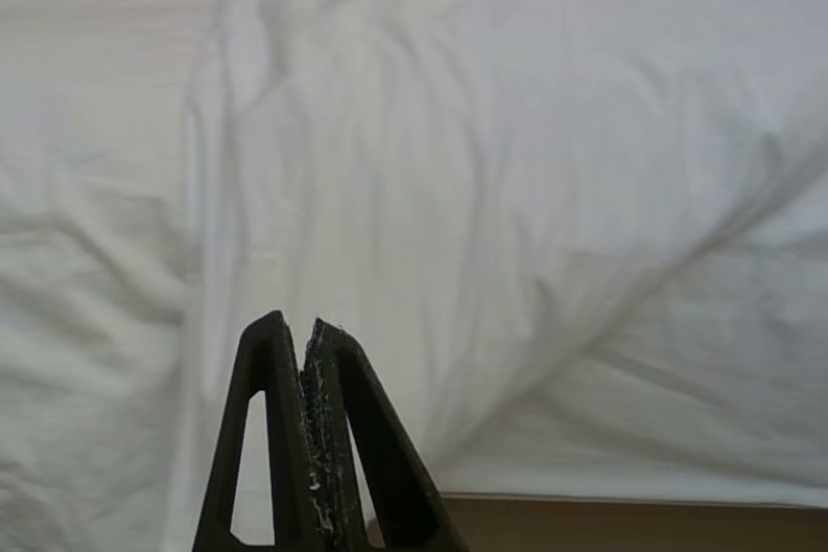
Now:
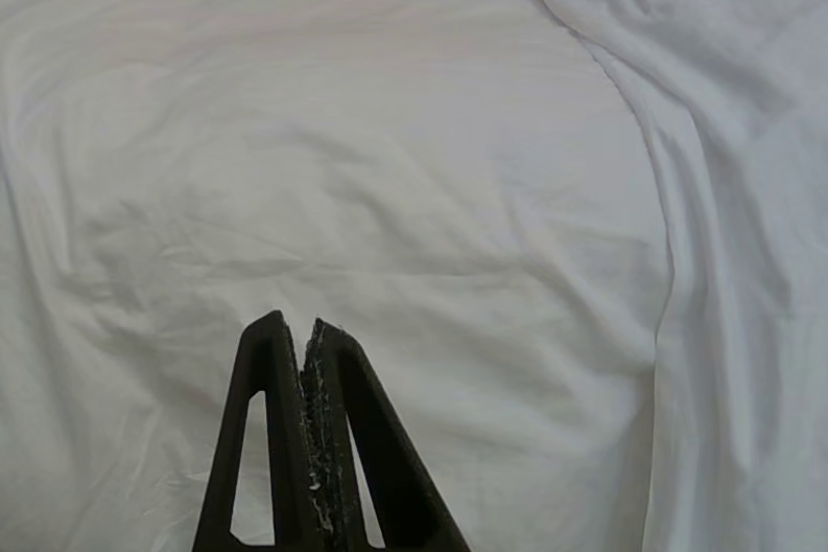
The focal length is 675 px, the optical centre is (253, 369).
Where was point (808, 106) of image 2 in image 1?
[303, 76]
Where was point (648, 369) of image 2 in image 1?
[178, 315]
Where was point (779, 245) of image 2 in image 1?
[252, 199]
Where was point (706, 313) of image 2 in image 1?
[204, 262]
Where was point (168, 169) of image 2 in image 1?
out of view
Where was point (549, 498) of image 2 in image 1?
[101, 434]
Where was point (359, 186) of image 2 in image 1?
out of view
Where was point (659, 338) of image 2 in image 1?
[186, 287]
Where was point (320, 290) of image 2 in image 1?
out of view
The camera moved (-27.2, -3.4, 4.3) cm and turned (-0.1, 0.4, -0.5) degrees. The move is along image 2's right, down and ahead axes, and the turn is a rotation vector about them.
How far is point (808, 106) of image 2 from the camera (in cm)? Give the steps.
Match in image 1: (303, 76)
Lens distortion: too large to triangulate
Depth by eye ≈ 36.0 cm
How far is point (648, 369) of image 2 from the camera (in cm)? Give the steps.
Match in image 1: (178, 315)
Lens distortion: small
Corrected for the turn = (178, 315) rotated by (0.1, -0.4, 0.5) degrees = (174, 313)
Disparity in x = 174 - 648 = -474 px
Pixels from centre = 174 - 253 = -79 px
Depth = (focal length * move right - pixels from centre * move ahead) / disparity = (675 * (-27.2) - (-79) * 4.3) / (-474) = (-18360 - (-339.7)) / (-474) = -18020.3 / (-474) = 38.0 cm
